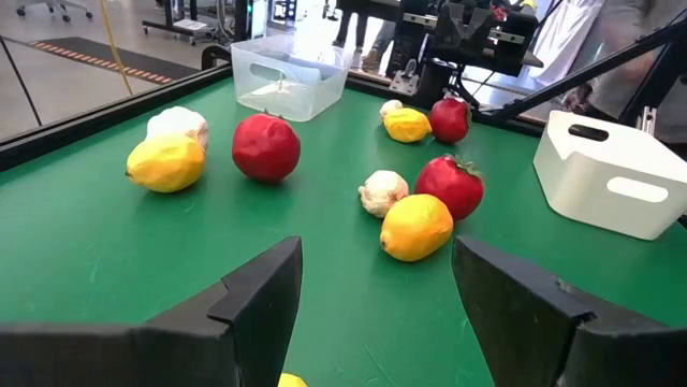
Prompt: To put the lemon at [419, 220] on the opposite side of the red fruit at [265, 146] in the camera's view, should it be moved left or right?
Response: left

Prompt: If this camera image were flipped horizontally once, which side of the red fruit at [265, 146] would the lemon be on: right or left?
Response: left

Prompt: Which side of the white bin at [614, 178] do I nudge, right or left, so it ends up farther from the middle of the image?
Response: left

